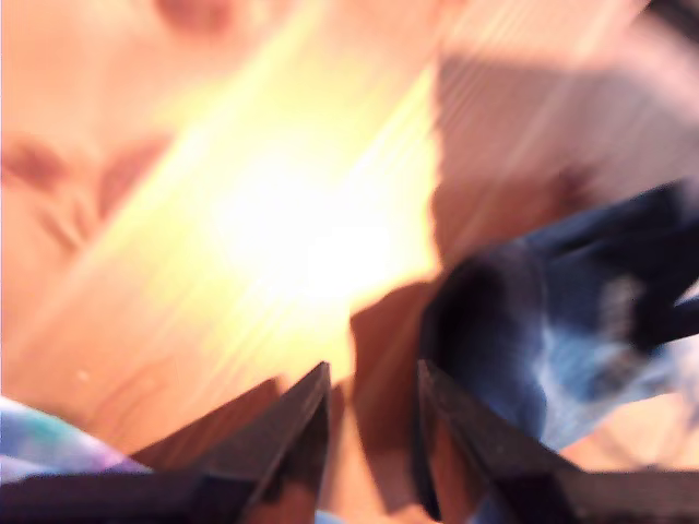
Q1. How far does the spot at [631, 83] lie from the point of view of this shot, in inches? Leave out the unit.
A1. 8.9

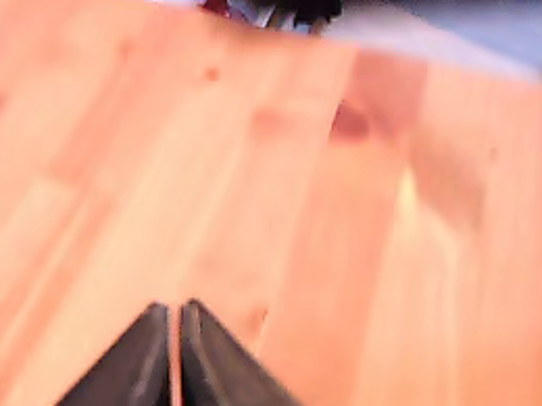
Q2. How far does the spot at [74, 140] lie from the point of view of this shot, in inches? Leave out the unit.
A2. 21.1

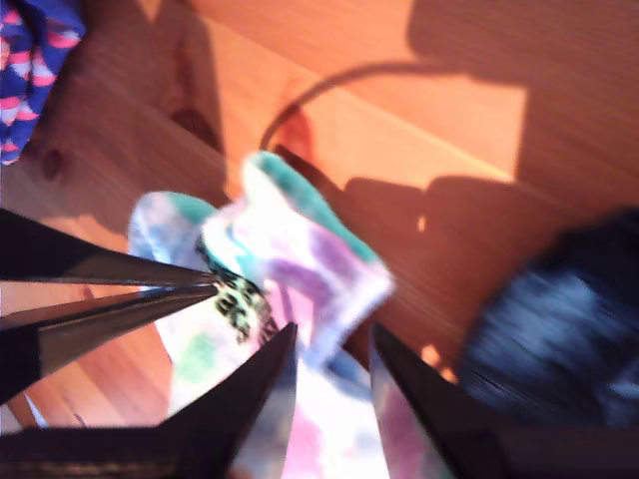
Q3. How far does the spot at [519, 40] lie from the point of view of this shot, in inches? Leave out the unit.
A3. 4.8

